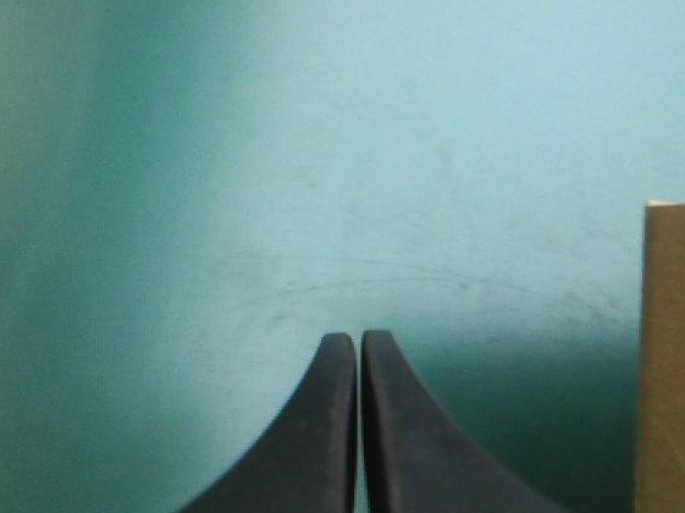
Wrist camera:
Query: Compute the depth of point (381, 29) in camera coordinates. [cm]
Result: 38.3
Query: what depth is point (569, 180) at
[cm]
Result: 39.7
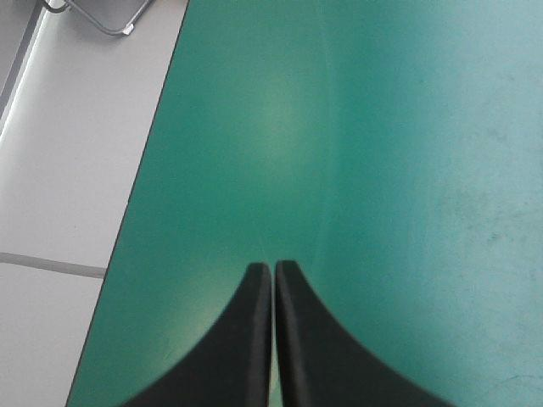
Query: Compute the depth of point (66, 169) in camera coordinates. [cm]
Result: 100.3
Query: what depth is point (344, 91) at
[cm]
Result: 37.5
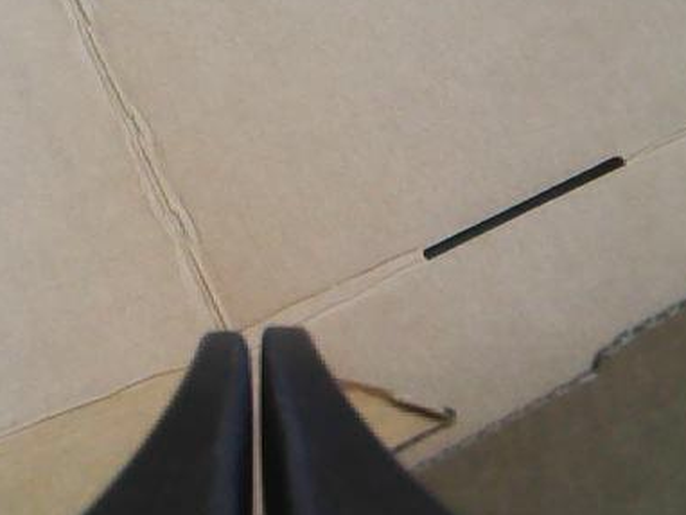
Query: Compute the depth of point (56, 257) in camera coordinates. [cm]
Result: 25.4
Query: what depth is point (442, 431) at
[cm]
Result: 24.4
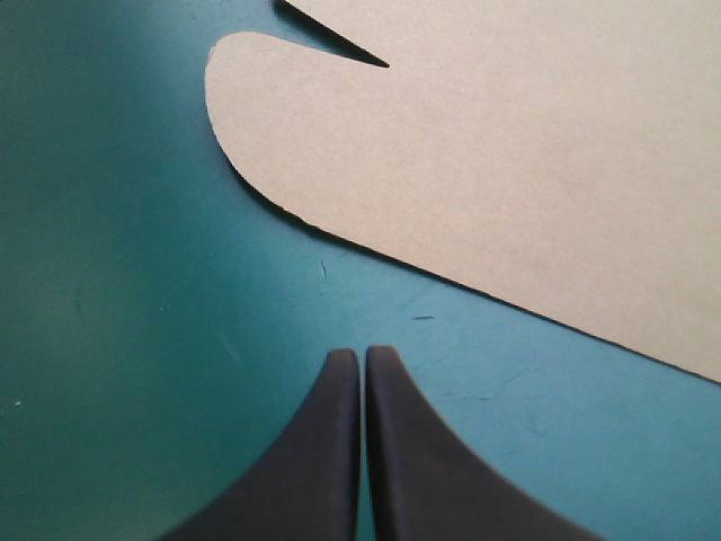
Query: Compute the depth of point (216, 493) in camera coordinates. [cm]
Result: 23.0
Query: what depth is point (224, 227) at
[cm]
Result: 27.9
